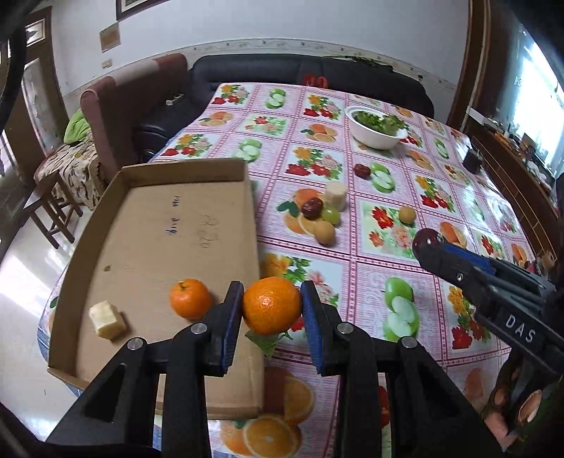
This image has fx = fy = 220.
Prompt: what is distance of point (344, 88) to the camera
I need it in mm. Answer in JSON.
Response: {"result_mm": 1175}

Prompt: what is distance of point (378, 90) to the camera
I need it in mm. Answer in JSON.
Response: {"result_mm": 1147}

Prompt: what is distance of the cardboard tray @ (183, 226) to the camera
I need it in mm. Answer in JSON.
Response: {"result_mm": 252}

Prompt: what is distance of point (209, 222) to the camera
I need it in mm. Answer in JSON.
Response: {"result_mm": 259}

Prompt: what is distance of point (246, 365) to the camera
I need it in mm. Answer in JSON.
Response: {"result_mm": 158}

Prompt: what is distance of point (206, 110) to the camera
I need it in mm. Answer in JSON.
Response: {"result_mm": 493}

